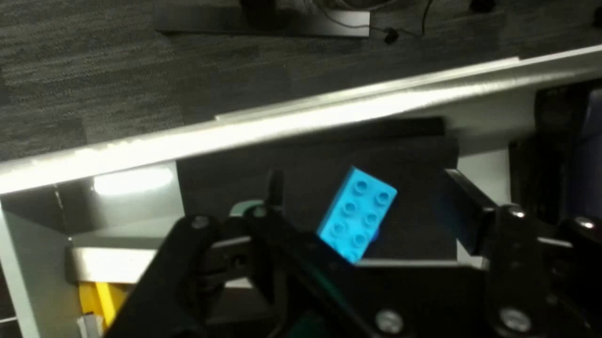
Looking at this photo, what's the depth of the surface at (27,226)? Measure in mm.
approximately 253 mm
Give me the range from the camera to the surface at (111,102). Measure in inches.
approximately 41.8 in
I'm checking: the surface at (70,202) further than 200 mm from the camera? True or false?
true
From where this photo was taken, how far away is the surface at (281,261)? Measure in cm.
approximately 9.3 cm
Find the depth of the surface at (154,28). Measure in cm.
approximately 104.6 cm
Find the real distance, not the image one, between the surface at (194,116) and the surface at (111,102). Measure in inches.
approximately 10.1 in
